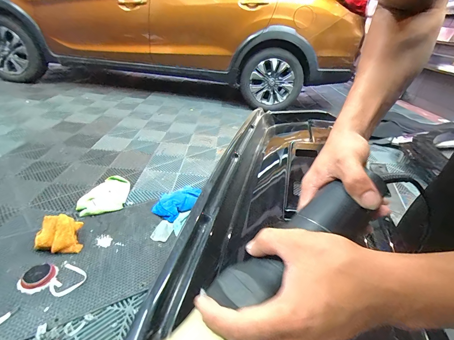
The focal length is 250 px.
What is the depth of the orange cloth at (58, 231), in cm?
90.3
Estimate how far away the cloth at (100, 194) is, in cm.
116.7
